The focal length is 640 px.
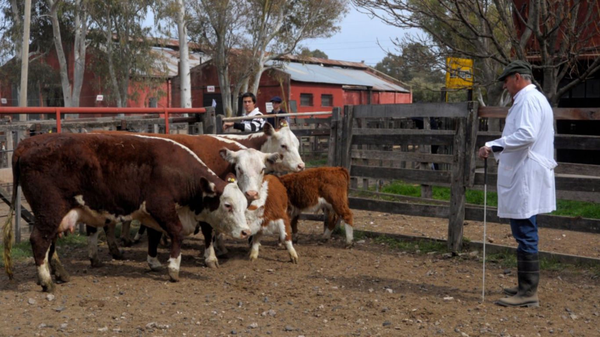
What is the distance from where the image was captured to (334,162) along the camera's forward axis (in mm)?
9289

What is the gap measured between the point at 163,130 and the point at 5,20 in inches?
1177

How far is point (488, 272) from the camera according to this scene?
6906 millimetres

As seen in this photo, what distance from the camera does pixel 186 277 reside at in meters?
6.85

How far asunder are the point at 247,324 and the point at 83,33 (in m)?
31.9

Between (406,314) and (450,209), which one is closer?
(406,314)

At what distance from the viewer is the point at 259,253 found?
801cm

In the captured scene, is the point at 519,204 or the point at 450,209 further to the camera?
the point at 450,209

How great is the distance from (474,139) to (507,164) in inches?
78.4

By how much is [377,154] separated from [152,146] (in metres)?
3.31

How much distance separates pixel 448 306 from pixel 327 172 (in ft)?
10.4

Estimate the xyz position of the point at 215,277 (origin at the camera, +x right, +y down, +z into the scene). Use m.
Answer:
(-0.91, 1.18, 6.87)

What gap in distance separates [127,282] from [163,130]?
17.2 feet

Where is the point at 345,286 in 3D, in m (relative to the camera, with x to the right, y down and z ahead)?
(0.46, 1.18, 6.35)

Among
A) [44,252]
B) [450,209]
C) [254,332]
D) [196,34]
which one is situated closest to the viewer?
[254,332]

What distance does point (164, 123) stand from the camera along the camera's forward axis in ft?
32.9

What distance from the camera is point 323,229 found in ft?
31.9

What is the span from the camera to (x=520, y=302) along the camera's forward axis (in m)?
5.58

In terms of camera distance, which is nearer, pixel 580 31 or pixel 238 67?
pixel 580 31

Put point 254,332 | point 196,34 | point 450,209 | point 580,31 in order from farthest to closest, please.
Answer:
point 196,34 → point 580,31 → point 450,209 → point 254,332

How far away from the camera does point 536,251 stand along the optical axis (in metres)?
5.67

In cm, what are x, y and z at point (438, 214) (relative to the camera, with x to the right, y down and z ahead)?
(175, 58, 803)

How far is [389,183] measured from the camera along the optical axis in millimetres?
15219
